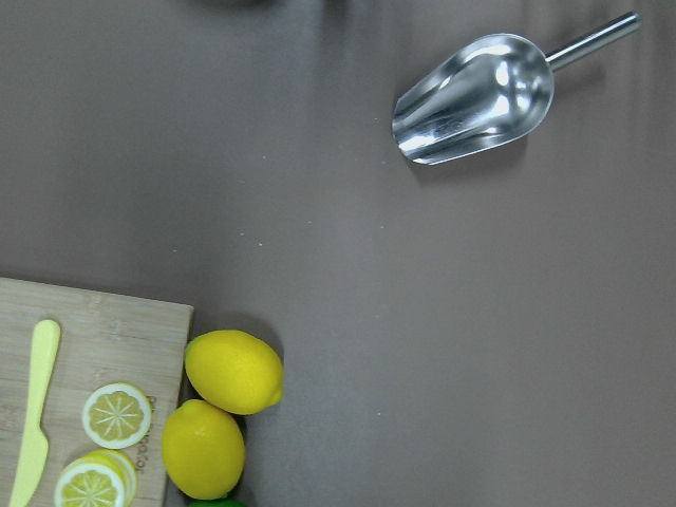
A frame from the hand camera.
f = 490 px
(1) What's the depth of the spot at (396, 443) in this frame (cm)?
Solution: Depth: 47.5cm.
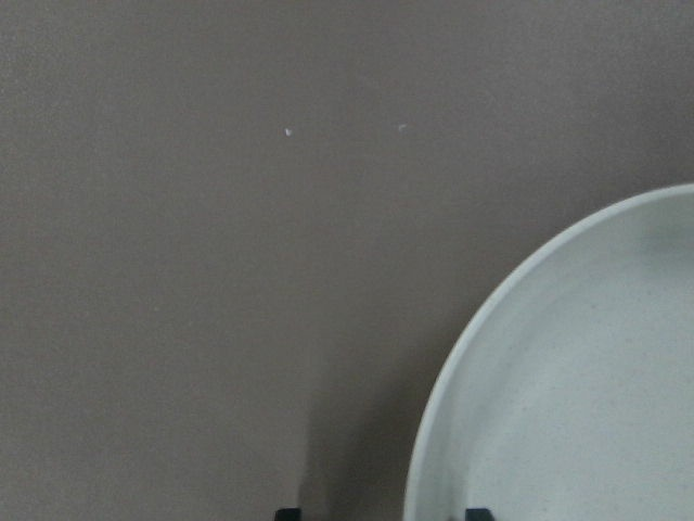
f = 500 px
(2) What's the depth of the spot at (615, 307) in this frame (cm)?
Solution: Depth: 17.1cm.
